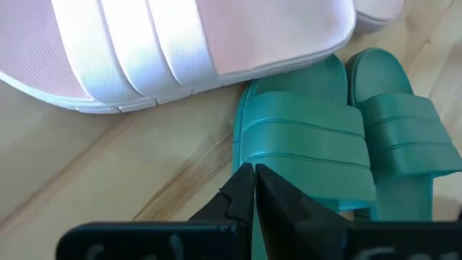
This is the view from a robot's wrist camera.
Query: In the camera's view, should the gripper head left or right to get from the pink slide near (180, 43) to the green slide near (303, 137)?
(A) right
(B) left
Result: A
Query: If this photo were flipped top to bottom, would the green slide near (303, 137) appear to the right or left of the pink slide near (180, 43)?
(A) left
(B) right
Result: B
